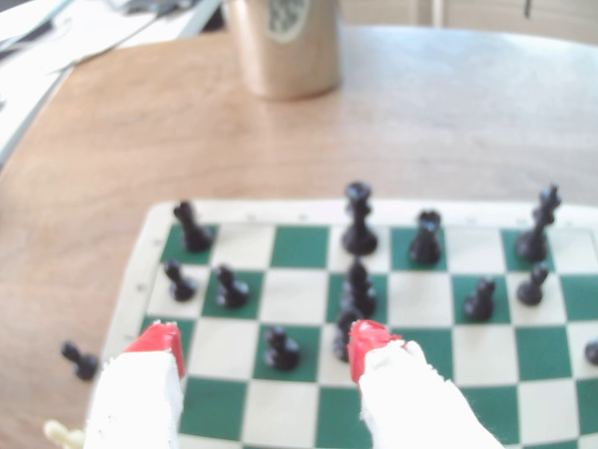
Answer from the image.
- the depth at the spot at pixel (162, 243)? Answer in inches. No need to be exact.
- 14 in
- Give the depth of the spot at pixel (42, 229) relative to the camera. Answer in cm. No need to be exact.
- 37 cm
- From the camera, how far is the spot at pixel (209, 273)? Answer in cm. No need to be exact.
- 33 cm
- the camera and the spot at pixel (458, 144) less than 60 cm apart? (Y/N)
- Y
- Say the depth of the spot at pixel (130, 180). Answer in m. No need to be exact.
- 0.40 m
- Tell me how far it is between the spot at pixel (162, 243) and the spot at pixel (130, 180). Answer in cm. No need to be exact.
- 8 cm
